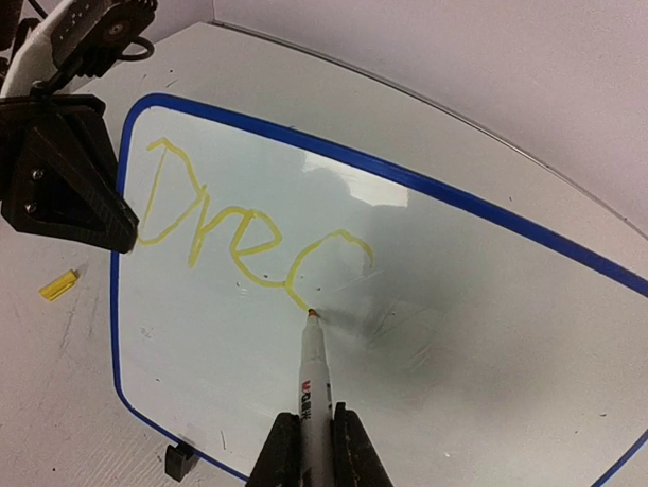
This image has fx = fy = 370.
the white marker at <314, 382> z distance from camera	11 centimetres
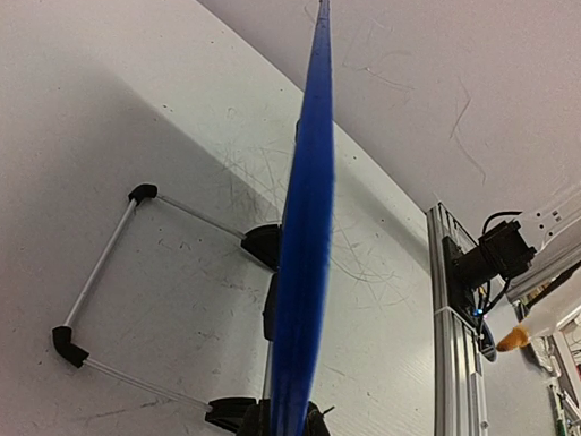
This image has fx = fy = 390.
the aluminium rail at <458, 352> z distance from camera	48 centimetres
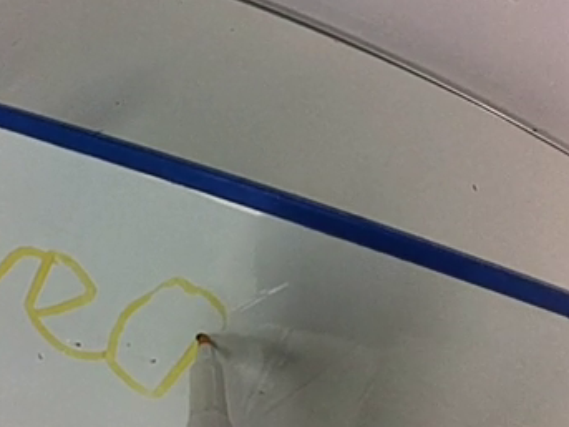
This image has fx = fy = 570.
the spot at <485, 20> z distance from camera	48 centimetres
